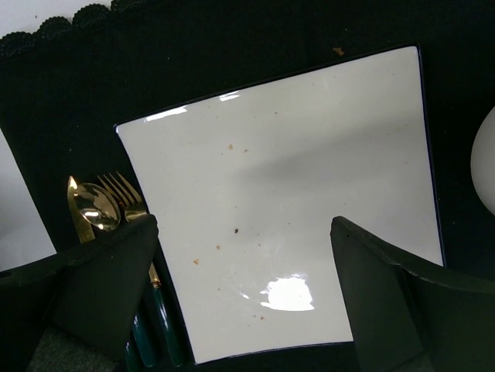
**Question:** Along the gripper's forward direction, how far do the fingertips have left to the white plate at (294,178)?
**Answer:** 6.6 cm.

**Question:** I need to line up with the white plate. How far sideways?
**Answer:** Right: 3.5 cm.

